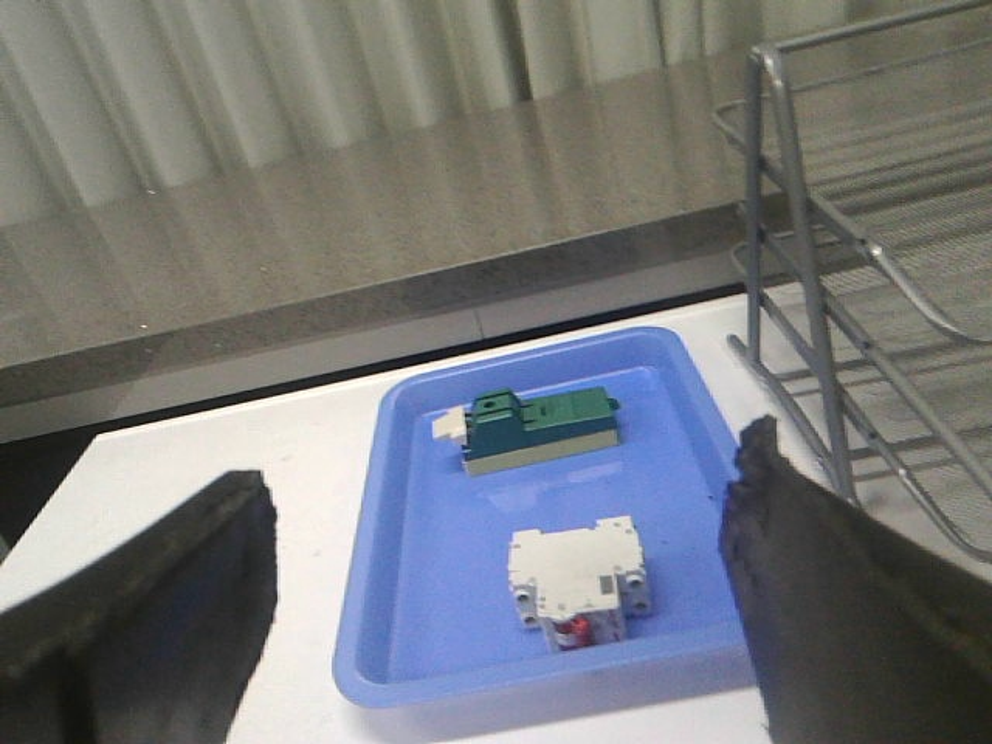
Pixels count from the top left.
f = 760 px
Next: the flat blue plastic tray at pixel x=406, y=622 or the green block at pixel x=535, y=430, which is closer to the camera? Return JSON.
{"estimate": "flat blue plastic tray"}
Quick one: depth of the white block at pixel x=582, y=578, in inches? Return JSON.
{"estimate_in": 16.5}
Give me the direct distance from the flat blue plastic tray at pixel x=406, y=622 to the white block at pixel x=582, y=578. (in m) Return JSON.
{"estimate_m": 0.122}
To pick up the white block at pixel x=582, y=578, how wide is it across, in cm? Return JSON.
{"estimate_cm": 7.4}
